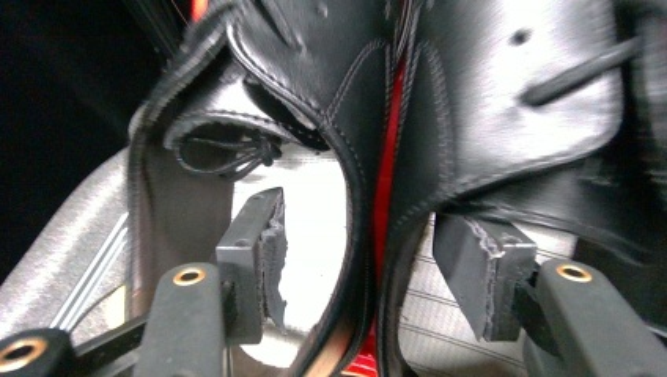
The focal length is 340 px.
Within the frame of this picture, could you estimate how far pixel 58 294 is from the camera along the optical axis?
1.448 meters

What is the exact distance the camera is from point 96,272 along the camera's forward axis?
1.474 meters

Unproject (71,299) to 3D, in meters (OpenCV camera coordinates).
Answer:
(-1.104, 0.471, 1.433)

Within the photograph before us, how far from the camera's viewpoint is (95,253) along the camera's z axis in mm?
1516

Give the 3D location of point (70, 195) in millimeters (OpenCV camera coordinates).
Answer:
(-1286, 36, 1660)

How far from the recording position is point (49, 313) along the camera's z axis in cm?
141.6

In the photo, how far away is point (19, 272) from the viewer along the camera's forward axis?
4.955ft

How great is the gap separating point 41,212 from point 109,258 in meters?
0.381

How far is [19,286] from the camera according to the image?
1.483 meters

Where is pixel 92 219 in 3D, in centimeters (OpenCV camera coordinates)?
(-113.4, 14.6, 159.8)

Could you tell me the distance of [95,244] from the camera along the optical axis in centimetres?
153.7

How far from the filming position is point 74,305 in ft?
4.653

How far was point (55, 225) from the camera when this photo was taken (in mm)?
1599
